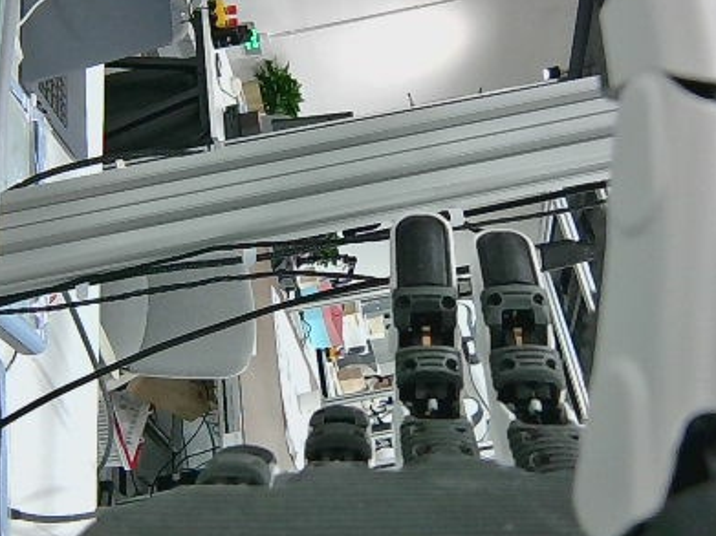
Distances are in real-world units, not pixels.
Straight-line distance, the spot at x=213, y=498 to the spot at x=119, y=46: 114.0 cm.
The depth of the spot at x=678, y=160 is 7.5 cm.
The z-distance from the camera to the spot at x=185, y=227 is 50.8 cm.
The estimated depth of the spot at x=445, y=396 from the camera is 20.7 cm.
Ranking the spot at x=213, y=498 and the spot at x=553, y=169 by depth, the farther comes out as the spot at x=553, y=169.
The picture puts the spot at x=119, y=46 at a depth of 114.7 cm.
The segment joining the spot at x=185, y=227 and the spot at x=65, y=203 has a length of 7.8 cm.
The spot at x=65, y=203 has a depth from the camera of 51.7 cm.
